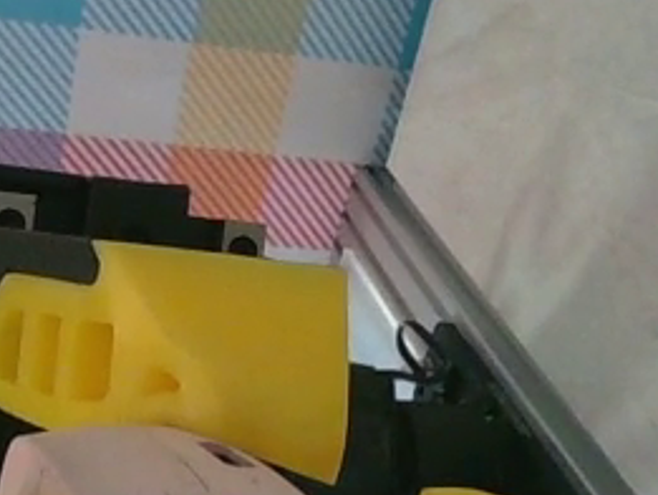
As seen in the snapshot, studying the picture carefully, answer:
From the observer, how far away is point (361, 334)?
820 millimetres

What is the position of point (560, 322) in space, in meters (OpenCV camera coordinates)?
(0.124, 0.039, 0.565)

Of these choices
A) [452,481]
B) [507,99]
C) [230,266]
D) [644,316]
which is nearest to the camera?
[230,266]

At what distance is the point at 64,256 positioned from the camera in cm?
12.9

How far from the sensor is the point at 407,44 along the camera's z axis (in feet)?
2.68

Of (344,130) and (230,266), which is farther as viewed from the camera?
(344,130)

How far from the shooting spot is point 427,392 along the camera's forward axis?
2.151ft

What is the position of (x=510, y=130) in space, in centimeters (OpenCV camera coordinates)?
(11.0, -7.3, 62.8)

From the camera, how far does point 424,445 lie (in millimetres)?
557

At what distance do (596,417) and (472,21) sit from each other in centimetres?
28.5

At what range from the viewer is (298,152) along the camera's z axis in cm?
83.4

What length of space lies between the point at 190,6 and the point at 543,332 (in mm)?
364

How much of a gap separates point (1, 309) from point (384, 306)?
2.143 ft

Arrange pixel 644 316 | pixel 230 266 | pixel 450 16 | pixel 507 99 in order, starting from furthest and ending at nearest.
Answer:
1. pixel 450 16
2. pixel 507 99
3. pixel 644 316
4. pixel 230 266

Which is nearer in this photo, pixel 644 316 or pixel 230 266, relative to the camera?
pixel 230 266

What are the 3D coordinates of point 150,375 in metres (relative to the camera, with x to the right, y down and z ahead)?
(-0.020, 0.014, 0.113)

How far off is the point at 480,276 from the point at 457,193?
67mm

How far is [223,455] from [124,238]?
0.288ft

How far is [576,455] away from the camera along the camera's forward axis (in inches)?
21.33

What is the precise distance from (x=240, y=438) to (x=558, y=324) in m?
0.48

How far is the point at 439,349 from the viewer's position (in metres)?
0.66

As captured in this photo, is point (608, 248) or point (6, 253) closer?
point (6, 253)

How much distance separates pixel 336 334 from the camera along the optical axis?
0.402 ft
